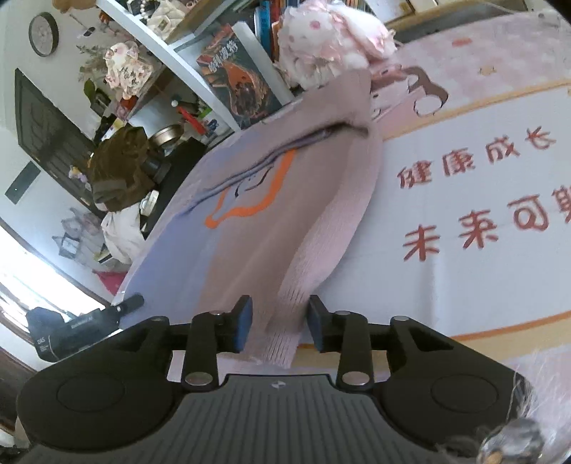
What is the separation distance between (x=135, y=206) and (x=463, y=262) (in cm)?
82.0

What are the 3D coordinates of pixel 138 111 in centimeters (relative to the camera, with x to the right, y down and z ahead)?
(-54.3, -50.1, 86.7)

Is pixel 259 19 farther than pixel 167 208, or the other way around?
pixel 167 208

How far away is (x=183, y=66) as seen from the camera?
54.5cm

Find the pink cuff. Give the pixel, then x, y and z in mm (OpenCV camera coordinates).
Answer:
(282, 332), at (3, 47, 127)

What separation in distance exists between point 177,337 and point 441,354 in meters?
0.08

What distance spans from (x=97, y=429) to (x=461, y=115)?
28.6 cm

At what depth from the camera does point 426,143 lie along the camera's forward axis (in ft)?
0.62

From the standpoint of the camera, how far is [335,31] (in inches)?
13.55

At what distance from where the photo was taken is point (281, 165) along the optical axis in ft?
1.07

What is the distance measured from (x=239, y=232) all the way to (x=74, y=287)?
271.7 cm

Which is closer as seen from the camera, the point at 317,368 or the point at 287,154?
the point at 317,368

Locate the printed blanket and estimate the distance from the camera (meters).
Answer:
[481,200], 0.128 meters

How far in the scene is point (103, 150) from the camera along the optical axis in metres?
0.70

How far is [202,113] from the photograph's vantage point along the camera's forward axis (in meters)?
0.74

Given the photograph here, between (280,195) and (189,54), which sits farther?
(189,54)

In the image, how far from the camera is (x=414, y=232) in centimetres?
15.3

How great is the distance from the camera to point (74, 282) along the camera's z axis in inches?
80.73

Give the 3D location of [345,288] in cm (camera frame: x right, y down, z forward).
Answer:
(4.4, 3.2, 16.4)
